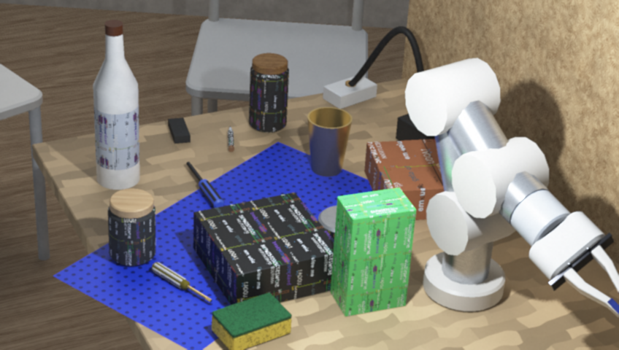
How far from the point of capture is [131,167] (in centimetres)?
224.3

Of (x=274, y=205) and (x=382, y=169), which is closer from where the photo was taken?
(x=274, y=205)

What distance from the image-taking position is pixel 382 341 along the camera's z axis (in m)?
1.926

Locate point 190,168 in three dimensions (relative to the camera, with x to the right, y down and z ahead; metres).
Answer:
(-0.214, -0.011, 2.306)

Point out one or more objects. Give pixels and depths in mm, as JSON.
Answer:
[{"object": "jar", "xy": [131, 227], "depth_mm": 2013}, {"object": "screwdriver", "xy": [176, 279], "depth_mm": 2010}]

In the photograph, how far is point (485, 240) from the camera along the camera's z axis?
1952mm

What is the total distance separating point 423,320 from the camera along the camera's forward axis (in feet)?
6.484

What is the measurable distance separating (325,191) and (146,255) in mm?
383

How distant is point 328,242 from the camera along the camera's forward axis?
201.7 cm

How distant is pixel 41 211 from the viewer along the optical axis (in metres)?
3.143

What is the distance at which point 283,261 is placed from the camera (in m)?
1.966

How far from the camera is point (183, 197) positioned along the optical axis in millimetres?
2242

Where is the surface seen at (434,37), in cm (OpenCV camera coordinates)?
(24.8, -27.2, 254.4)

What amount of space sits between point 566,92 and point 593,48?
0.112 meters

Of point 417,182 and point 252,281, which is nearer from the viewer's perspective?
point 252,281

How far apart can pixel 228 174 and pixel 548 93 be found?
0.585m

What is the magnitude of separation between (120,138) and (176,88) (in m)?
1.864

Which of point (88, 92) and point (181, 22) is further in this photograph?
point (181, 22)
